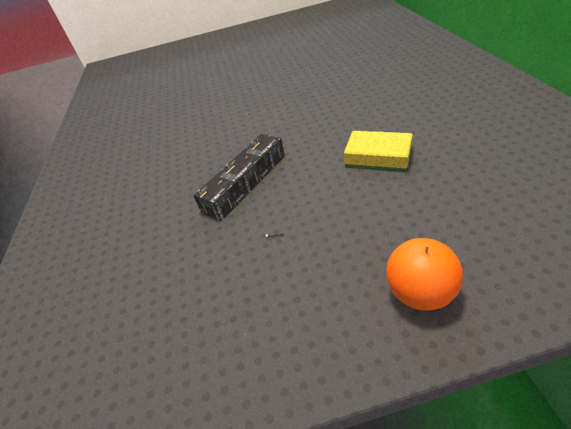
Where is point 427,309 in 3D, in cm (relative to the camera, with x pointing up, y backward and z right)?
(-9.4, -37.4, 14.1)

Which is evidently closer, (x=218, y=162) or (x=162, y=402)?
(x=162, y=402)

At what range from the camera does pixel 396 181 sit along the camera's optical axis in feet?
1.807

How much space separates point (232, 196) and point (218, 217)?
0.036m

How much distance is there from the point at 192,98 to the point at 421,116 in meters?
0.511

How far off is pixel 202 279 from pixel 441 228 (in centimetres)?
31.1

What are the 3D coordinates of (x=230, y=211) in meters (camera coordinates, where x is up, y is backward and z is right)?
(0.005, -0.561, -0.083)

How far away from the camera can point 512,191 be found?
19.63 inches

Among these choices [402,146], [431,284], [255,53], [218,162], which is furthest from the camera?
[255,53]

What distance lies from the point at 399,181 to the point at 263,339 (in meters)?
0.302

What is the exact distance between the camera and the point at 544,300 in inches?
15.15

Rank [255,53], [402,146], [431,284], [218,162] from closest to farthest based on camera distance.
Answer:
1. [431,284]
2. [402,146]
3. [218,162]
4. [255,53]

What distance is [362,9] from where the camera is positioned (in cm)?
110.7

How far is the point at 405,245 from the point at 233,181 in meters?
0.273

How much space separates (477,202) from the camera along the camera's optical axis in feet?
1.622

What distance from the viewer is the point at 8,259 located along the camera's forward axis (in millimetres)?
572

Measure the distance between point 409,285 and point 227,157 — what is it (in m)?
0.415

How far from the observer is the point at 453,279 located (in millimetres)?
358

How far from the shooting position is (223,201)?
542mm

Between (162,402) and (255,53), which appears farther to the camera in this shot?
(255,53)

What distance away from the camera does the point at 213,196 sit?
53.6cm

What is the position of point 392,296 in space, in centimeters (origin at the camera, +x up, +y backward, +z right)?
(-9.1, -41.7, 11.9)
